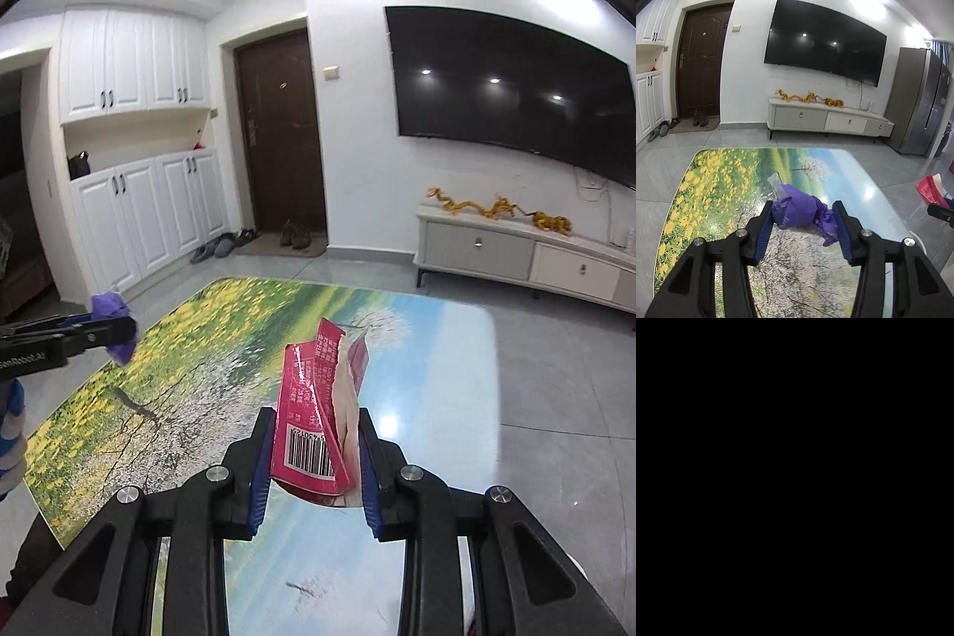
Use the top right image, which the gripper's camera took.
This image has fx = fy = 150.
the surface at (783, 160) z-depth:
0.48 metres
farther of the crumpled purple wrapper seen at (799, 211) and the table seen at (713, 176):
the table
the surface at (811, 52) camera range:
1.38 metres
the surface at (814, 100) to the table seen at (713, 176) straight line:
1.60 metres
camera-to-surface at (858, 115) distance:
1.72 metres
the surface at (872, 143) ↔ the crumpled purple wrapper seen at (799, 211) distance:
2.27 metres
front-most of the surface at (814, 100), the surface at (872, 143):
the surface at (814, 100)
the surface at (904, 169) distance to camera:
1.54 metres
